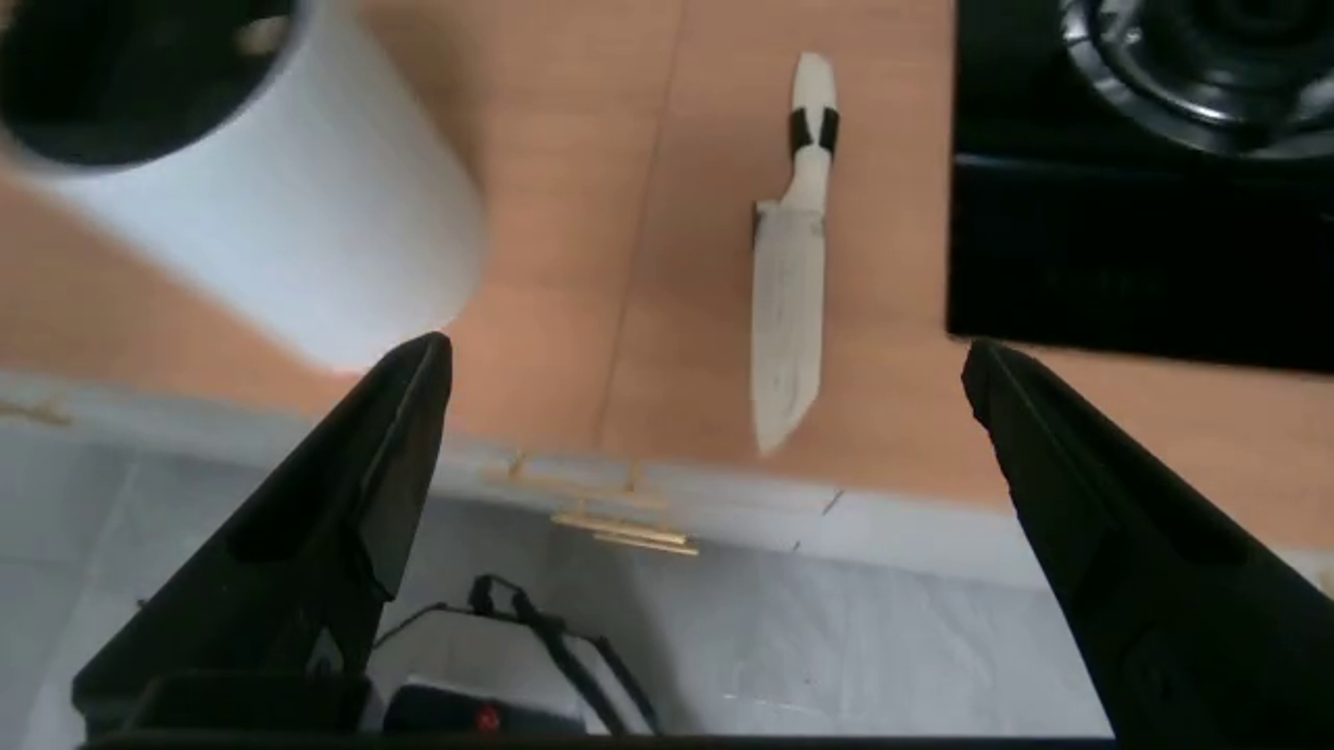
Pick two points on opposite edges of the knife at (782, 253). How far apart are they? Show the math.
True size ≈ 4.4 cm
Endpoints: (754, 251), (825, 256)
Apparent size = sqrt((825 - 754)^2 + (256 - 251)^2) = 71 px
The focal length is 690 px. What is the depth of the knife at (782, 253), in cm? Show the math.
Depth = focal length * true size / apparent size = 690 * 4.4 / 71 = 42.8 cm
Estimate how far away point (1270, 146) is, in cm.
42.8
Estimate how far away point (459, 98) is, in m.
0.528
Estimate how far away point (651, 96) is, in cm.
50.8
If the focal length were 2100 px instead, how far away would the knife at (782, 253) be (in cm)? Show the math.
Depth = focal length * true size / apparent size = 2100 * 4.4 / 71 = 130.1 cm
